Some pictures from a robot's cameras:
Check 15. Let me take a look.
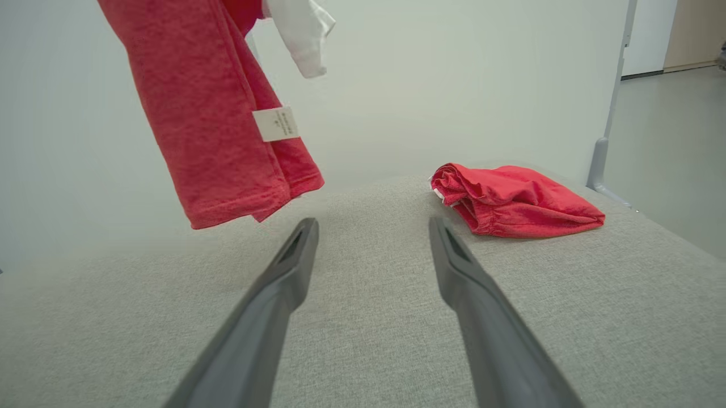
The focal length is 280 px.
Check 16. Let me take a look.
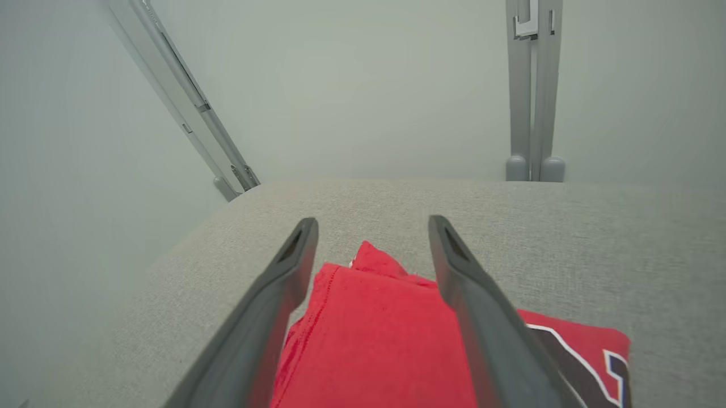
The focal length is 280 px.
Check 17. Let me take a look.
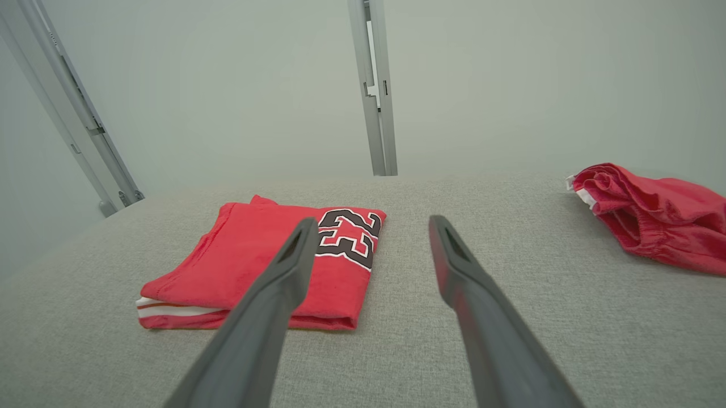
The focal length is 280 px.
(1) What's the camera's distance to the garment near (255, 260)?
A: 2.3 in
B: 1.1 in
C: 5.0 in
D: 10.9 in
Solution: D
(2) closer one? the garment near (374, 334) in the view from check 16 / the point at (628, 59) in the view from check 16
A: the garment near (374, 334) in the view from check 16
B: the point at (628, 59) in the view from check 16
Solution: A
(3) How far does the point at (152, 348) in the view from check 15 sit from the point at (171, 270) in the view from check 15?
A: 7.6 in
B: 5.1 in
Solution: B
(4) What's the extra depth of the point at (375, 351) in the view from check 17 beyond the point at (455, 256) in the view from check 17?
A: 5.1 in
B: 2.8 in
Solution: A
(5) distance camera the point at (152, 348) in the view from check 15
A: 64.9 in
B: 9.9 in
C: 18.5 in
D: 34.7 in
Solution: B
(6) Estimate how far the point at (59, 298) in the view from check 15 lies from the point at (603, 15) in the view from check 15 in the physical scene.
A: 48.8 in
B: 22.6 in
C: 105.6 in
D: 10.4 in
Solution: A
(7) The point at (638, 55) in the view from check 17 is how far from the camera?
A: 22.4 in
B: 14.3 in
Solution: A
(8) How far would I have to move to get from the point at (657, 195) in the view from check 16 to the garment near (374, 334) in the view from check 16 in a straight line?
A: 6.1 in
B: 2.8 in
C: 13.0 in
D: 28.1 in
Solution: C
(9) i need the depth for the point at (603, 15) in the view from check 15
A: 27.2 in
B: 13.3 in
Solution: A
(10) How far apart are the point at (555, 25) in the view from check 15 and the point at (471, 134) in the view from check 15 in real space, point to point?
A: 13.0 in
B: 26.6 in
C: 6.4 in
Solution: A
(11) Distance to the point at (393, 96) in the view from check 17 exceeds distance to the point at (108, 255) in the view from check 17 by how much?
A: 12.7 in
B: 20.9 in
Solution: A
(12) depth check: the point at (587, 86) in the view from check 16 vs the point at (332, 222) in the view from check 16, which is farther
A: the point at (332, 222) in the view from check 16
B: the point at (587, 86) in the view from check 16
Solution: B
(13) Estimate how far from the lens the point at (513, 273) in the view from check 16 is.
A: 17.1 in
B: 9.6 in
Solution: B
